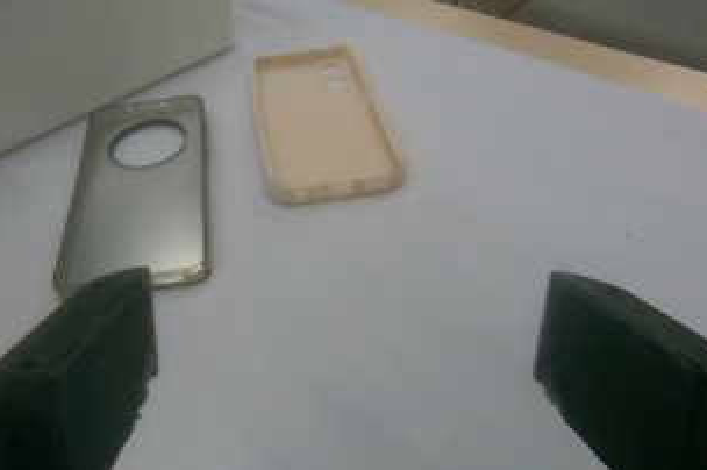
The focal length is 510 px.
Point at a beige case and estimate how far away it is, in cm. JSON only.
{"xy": [331, 157], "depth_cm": 31.7}
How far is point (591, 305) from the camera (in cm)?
8.2
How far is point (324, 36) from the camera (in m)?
0.433
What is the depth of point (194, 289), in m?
0.254
